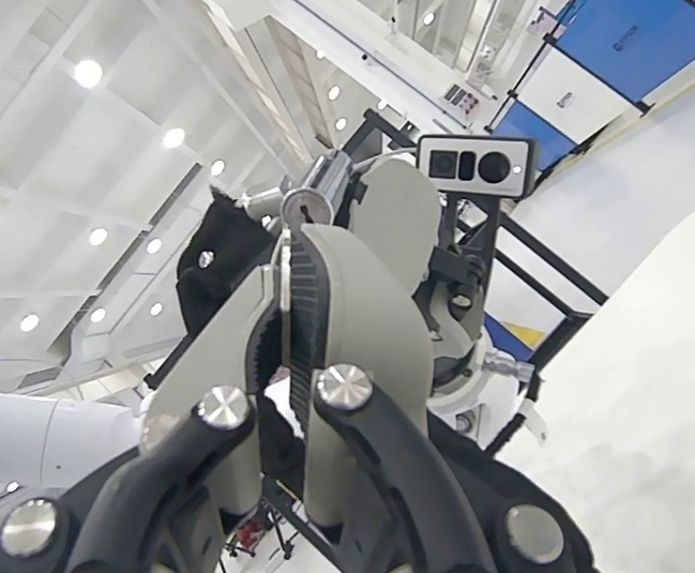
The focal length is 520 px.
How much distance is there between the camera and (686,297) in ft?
1.663

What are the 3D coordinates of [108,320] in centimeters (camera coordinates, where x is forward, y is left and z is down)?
(619.6, 304.3, 41.1)

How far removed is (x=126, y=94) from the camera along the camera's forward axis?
14.022 feet

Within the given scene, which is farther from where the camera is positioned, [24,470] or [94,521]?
[24,470]

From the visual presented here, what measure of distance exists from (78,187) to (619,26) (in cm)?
490.5

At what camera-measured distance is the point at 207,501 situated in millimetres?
79

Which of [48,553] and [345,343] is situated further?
[345,343]

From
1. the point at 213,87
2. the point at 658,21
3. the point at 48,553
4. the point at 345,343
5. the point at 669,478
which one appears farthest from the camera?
the point at 213,87

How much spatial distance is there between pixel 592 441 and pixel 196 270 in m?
0.402

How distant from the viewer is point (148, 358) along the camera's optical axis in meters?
6.763

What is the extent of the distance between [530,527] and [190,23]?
501.7 cm

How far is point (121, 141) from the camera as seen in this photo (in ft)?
15.109

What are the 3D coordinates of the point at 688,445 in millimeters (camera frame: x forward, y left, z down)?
(362, -232, 108)

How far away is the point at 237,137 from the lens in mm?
6075

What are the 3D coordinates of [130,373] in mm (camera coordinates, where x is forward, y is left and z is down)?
(6604, 2932, 1131)

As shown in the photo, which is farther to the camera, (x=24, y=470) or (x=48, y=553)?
(x=24, y=470)

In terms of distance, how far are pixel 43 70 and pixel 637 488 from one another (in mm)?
4211

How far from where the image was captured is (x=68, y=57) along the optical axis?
354.2 cm

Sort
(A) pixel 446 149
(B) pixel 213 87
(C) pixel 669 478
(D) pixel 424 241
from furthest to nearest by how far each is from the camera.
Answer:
1. (B) pixel 213 87
2. (C) pixel 669 478
3. (A) pixel 446 149
4. (D) pixel 424 241

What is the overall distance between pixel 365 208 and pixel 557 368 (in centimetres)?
51.3

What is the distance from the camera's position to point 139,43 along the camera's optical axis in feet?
13.128

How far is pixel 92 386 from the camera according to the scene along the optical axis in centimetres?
633.1

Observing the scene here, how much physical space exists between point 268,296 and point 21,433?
0.477 meters
